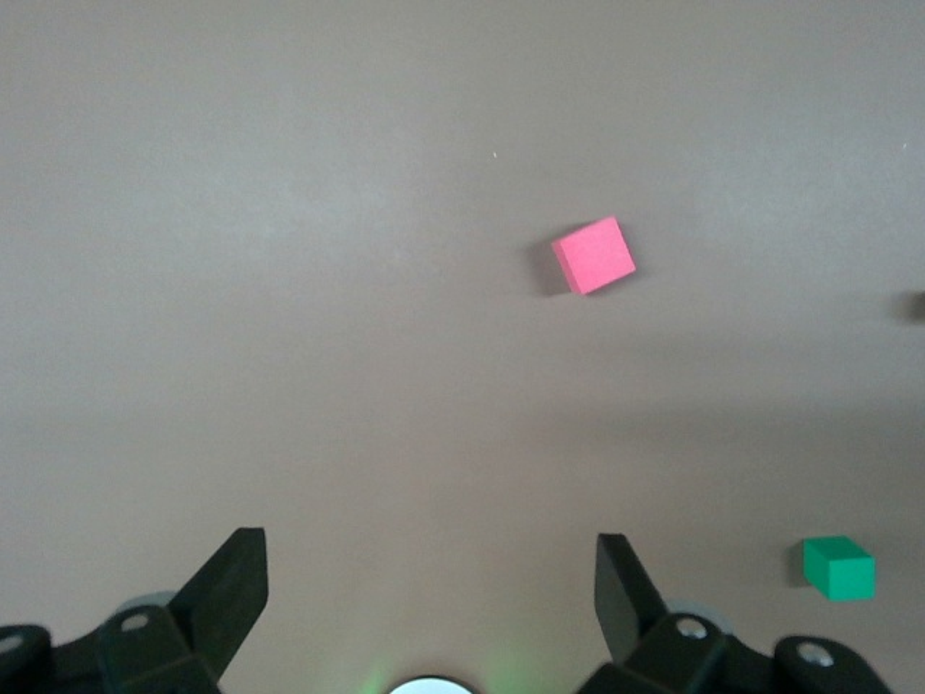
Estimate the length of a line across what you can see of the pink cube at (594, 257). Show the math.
Real span ≈ 5.9 cm
Opposite edges: (582, 229), (605, 284)
Span in the image = √((605 − 582)² + (284 − 229)²) = 60 px
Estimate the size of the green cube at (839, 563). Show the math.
Real span ≈ 7.0 cm
Opposite edges: (839, 537), (839, 600)
Span in the image = 600 − 537 = 63 px
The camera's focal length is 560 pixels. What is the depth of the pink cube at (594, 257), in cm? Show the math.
Depth = focal length × real span / span in the image = 560 × 5.9 / 60 = 55.1 cm
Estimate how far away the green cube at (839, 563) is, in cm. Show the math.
Depth = focal length × real span / span in the image = 560 × 7.0 / 63 = 62.2 cm
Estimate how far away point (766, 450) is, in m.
0.644
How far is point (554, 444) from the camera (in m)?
0.648
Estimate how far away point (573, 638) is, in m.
0.689
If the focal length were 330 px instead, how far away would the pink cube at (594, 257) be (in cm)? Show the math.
Depth = focal length × real span / span in the image = 330 × 5.9 / 60 = 32.5 cm
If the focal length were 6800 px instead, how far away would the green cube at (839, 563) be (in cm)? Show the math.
Depth = focal length × real span / span in the image = 6800 × 7.0 / 63 = 755.6 cm
